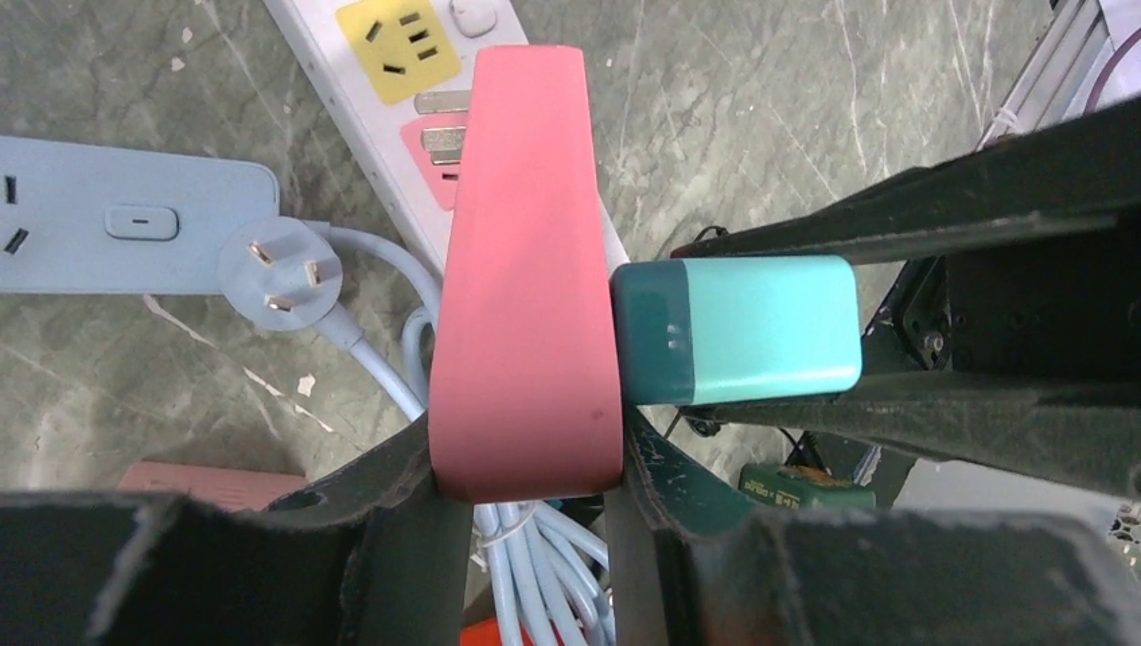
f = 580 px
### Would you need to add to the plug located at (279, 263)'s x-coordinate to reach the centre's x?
yes

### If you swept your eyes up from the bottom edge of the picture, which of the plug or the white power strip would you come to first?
the plug

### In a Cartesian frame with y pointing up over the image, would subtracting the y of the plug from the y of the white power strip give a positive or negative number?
positive

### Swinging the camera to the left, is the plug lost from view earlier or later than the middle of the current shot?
later

